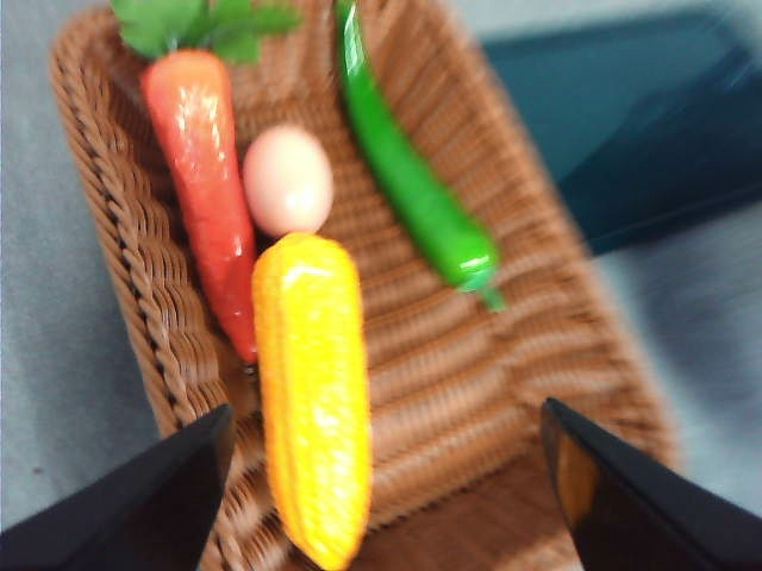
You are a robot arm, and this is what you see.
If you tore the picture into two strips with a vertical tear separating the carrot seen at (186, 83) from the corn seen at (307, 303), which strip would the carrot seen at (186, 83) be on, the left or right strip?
left
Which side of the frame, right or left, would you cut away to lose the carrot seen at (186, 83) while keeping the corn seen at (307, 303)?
left
